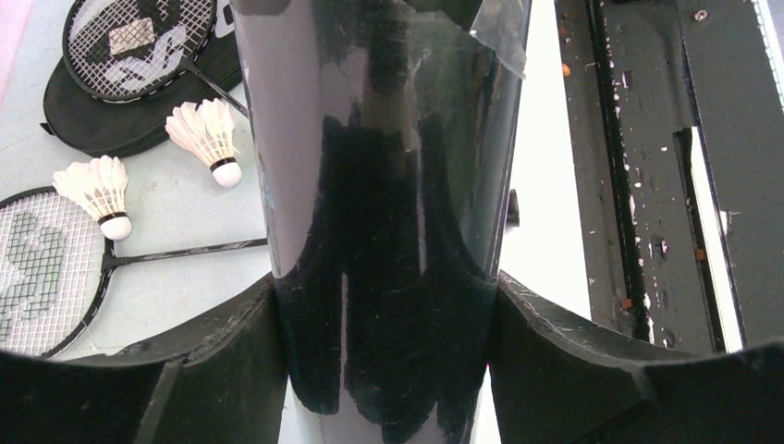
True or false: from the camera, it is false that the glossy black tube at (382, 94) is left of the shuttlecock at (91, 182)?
True.
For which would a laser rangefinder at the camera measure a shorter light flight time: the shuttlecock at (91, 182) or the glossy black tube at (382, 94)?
The glossy black tube.
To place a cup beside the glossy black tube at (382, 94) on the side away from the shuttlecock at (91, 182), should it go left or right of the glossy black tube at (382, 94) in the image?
Right.
